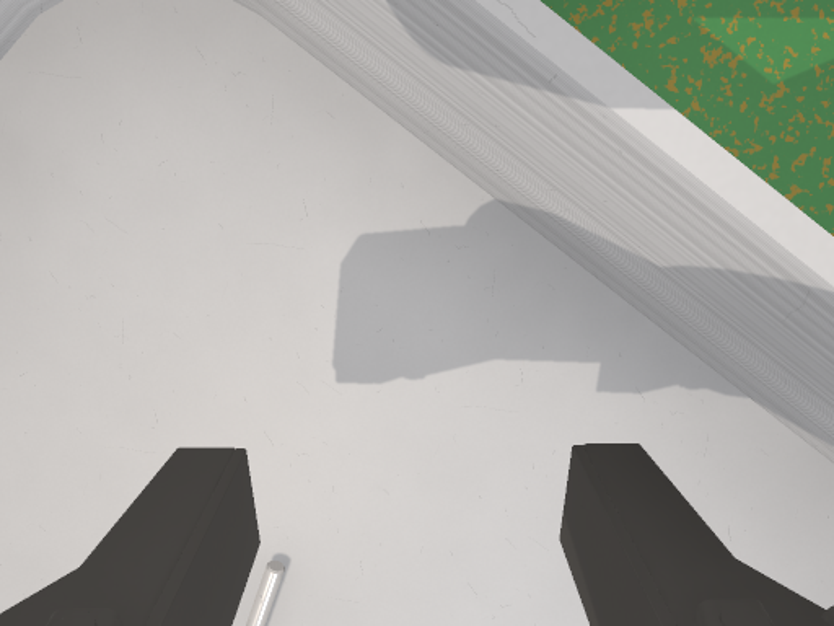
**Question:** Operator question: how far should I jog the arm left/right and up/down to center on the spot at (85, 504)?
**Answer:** Left 88 mm; down 38 mm

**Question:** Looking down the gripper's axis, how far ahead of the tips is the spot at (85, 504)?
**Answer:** 40 mm

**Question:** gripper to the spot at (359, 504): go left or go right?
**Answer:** Left

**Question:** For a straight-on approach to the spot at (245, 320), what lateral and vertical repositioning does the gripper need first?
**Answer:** Left 42 mm; up 12 mm

